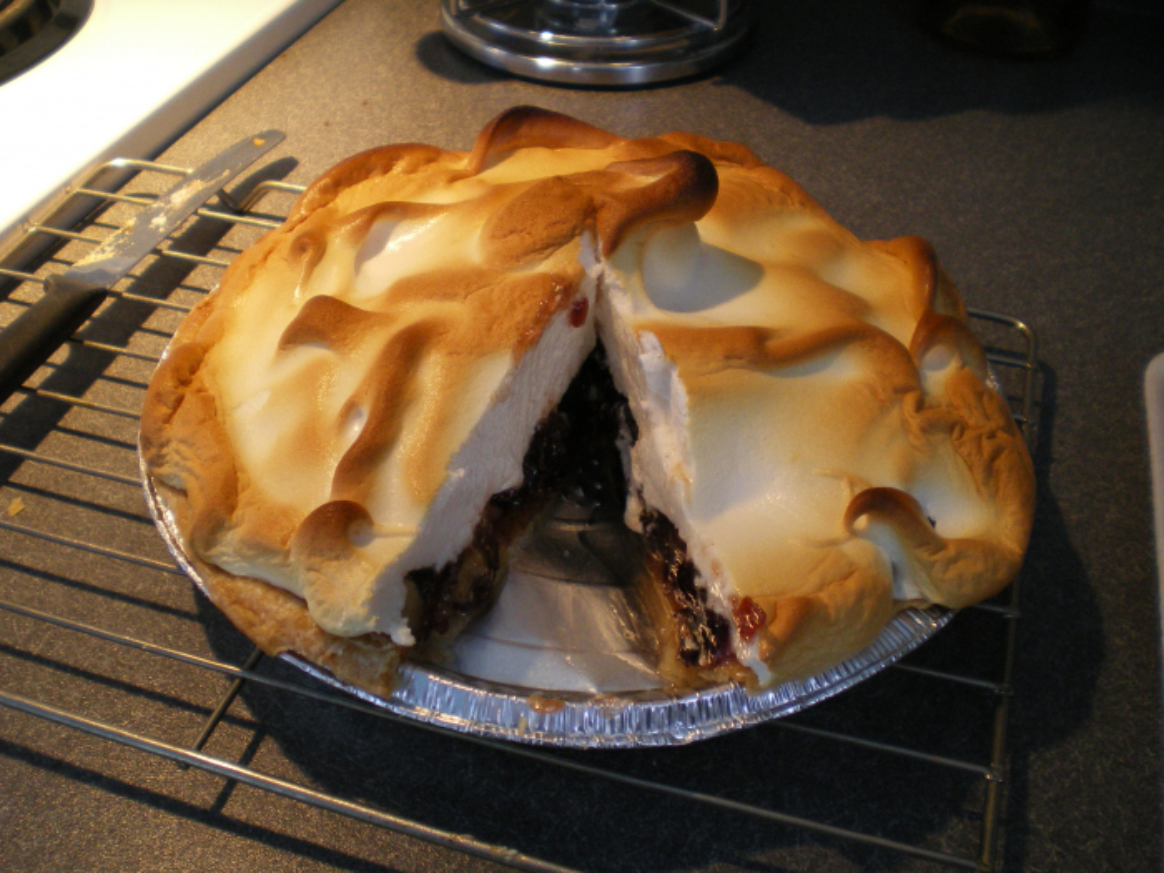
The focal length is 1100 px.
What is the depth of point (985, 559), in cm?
27.9
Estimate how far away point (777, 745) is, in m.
0.291
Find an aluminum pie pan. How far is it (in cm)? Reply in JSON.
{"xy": [566, 670], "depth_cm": 29.7}
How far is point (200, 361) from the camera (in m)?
0.325
